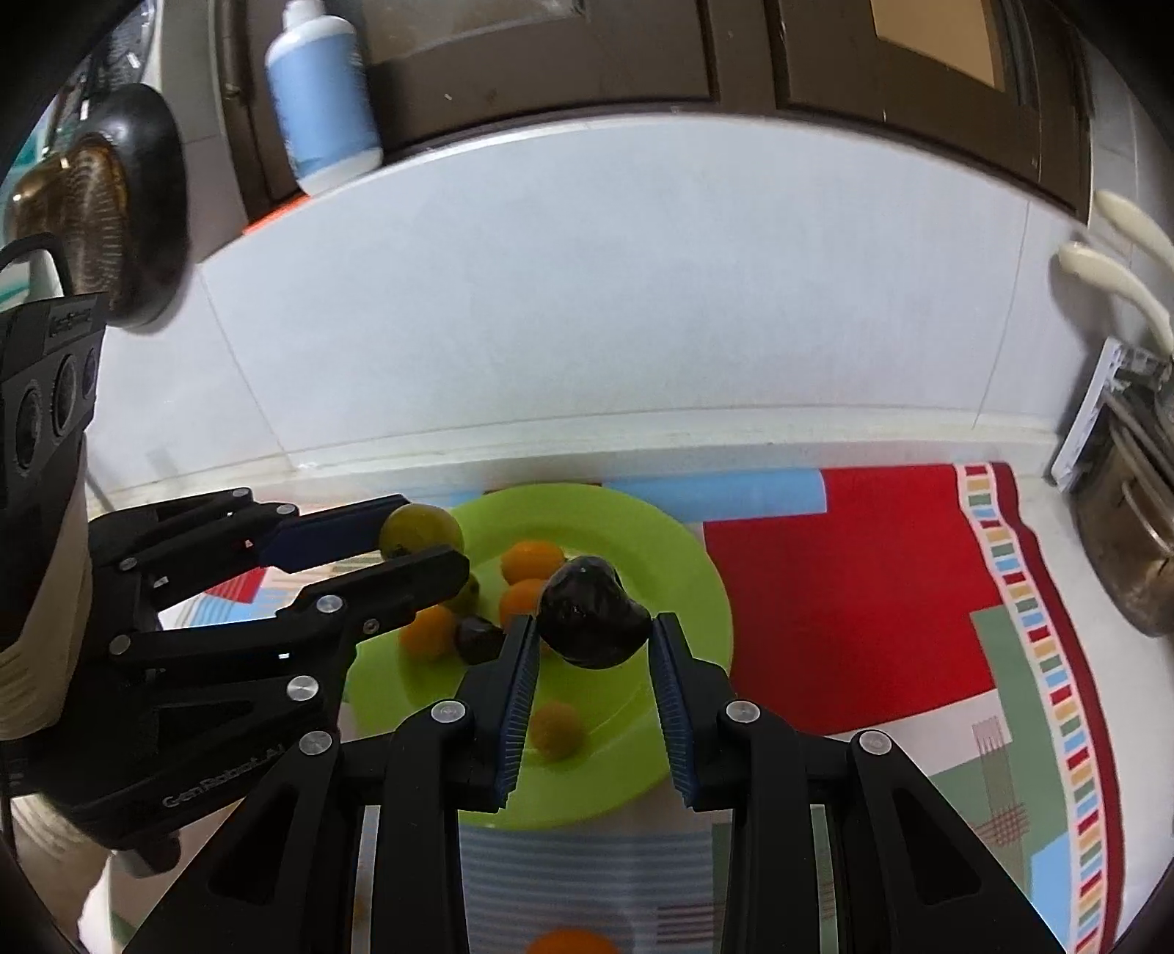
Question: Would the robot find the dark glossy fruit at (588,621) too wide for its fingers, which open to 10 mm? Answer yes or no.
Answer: Yes.

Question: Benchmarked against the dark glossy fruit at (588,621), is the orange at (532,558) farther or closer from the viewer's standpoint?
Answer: Farther.

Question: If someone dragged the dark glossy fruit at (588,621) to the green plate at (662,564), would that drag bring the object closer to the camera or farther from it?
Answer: Farther.

